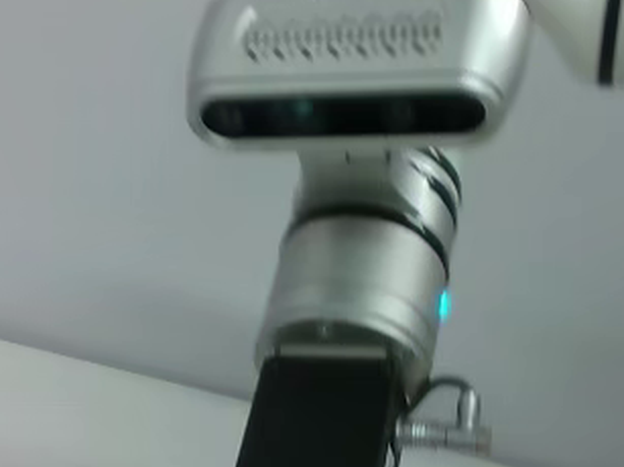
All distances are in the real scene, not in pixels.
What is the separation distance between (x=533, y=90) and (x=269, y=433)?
483mm

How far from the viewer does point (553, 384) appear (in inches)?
34.06

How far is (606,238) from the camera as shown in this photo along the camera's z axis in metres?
0.84

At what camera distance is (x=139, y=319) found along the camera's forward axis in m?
0.86

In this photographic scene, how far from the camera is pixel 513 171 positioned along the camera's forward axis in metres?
0.83

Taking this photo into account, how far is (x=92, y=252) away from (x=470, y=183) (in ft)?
0.85

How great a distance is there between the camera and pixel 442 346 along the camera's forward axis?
2.820ft

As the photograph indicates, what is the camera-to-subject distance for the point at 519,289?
2.783 feet

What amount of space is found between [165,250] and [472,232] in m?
0.21

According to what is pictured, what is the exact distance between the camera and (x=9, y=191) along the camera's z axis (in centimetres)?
83.6

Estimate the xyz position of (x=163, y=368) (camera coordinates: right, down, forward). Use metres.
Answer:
(-0.105, 0.095, 0.868)

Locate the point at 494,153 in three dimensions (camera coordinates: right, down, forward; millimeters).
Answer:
(121, -53, 823)

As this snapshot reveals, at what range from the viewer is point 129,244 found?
0.85m

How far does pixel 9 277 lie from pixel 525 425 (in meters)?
0.38

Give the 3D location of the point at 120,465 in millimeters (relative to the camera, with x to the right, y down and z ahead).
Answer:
(-112, 137, 719)

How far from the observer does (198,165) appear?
32.71 inches

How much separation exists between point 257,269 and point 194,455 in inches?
5.97

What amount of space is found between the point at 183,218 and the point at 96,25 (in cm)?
13.8
